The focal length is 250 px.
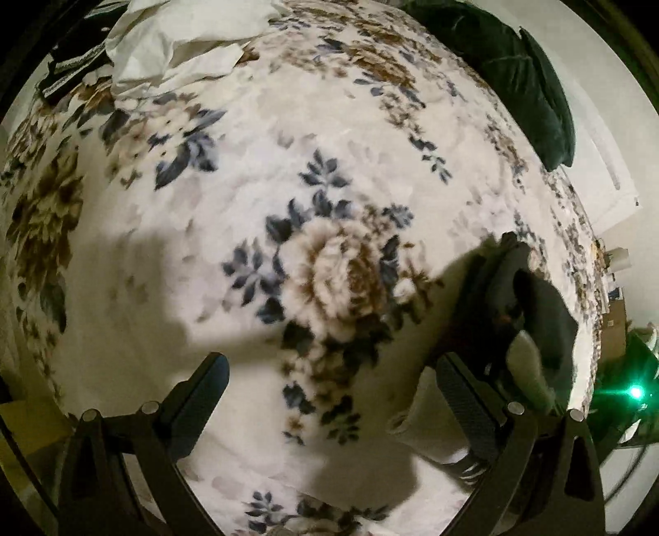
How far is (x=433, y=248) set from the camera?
0.250 metres

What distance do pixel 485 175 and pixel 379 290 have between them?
1.006 ft

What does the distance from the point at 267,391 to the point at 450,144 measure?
39.9 cm

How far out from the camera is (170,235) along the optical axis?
6.44 inches

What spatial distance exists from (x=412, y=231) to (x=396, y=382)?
14.5 cm

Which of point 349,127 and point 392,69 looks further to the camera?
point 392,69

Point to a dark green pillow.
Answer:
[514,69]

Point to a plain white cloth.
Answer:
(173, 45)

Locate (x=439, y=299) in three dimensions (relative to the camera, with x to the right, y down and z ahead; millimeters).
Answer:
(108, 18, 238)

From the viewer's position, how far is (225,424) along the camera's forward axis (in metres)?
0.155

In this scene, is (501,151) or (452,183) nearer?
(452,183)

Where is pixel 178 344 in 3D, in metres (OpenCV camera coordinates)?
(-0.110, 0.044, 0.154)

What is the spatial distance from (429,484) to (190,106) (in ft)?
1.542

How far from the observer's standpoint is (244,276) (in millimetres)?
177

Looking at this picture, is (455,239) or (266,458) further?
(455,239)

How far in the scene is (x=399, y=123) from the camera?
28.5 cm

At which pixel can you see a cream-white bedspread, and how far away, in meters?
(255,136), 0.206 meters

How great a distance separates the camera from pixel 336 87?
262 millimetres

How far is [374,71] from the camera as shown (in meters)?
0.303

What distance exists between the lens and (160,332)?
151mm
